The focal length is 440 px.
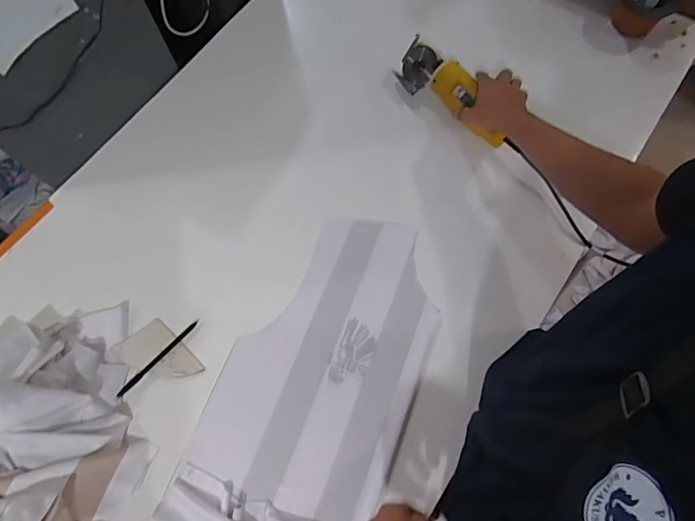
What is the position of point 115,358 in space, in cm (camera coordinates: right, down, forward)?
(-34.2, 14.4, 64.8)

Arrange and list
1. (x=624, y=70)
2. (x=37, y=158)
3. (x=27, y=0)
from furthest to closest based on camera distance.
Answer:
(x=624, y=70) > (x=37, y=158) > (x=27, y=0)

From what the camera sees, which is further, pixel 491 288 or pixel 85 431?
pixel 491 288

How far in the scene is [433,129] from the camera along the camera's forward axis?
775mm

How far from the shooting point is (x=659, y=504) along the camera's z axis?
218 mm

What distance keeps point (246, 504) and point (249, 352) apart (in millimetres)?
199

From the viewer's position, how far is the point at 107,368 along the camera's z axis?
0.637m

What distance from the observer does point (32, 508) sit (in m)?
0.516

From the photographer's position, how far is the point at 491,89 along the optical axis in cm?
71.3

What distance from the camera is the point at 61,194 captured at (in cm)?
74.0

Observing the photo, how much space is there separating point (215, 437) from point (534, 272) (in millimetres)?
536

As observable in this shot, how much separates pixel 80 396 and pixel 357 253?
1.428 feet

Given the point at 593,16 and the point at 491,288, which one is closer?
the point at 491,288

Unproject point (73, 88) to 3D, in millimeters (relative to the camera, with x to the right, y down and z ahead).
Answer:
(-430, -270, 691)

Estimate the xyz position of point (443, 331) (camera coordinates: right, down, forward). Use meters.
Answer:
(0.145, 0.107, 0.663)

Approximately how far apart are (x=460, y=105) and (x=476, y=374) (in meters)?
0.443

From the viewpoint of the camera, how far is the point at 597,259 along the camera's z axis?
68.7 centimetres

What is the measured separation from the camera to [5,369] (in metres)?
0.580

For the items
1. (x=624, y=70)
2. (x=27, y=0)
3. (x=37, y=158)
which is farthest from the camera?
(x=624, y=70)

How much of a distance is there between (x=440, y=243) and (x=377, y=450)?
0.317m

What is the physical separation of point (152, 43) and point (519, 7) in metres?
0.708

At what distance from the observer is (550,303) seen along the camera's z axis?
0.678 meters

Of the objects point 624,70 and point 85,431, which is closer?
point 85,431
